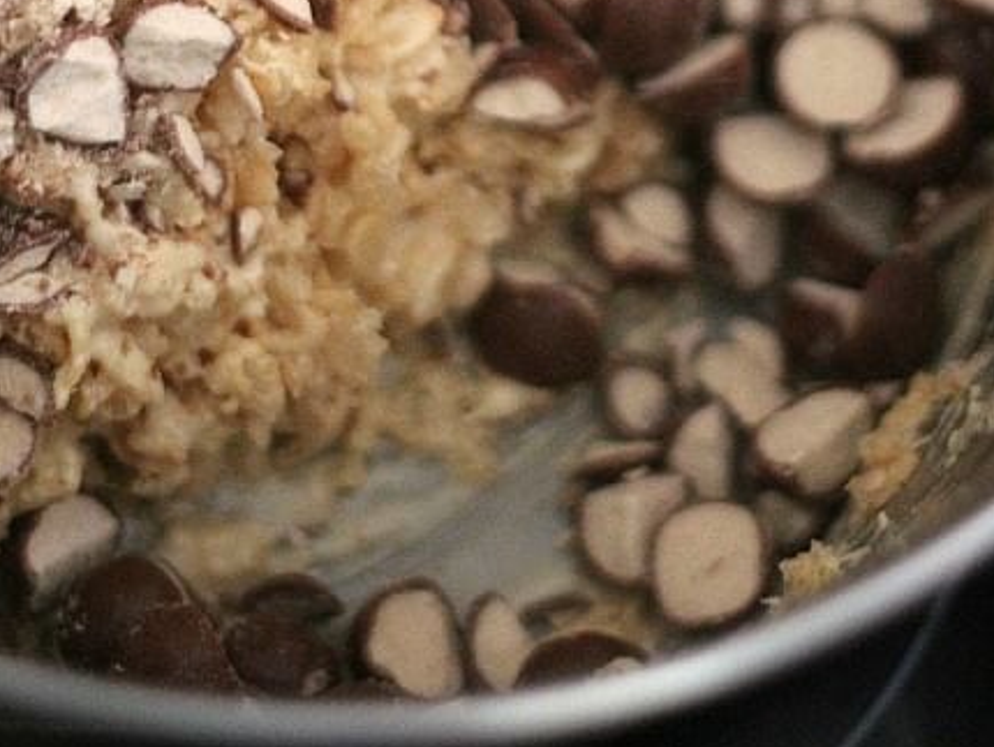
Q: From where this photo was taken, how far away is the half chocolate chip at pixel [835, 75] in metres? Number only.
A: 0.308
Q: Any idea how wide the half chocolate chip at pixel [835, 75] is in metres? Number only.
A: 0.012
